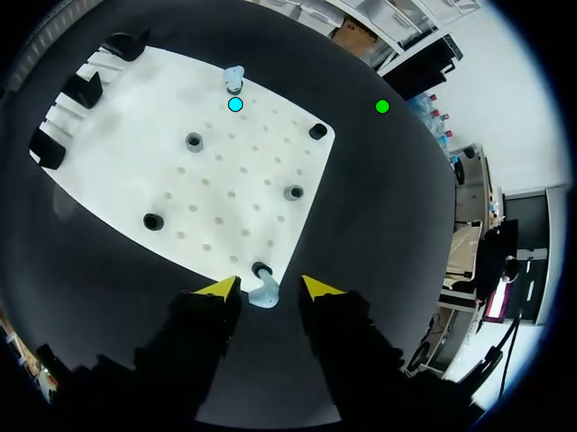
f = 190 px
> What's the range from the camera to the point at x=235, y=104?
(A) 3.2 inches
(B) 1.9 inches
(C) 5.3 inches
C
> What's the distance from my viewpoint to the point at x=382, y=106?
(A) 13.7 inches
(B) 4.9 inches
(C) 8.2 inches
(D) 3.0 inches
C
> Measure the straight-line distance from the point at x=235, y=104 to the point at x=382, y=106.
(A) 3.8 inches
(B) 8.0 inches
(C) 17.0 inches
B
